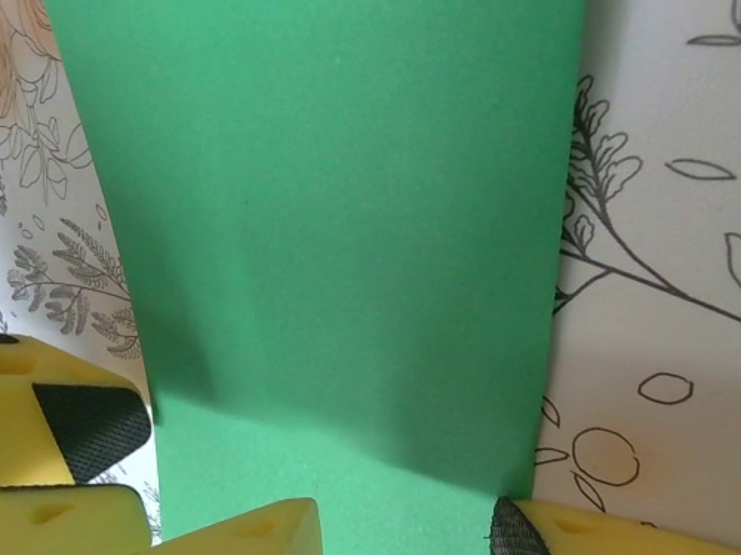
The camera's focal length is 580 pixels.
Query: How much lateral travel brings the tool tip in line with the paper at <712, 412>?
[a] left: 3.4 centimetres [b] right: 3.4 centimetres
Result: b
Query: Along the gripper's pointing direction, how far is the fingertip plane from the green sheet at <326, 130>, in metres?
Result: 0.020 metres.
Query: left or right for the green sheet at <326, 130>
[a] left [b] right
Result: a
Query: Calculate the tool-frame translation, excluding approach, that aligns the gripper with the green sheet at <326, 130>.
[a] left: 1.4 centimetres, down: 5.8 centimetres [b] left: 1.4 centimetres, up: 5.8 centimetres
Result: b
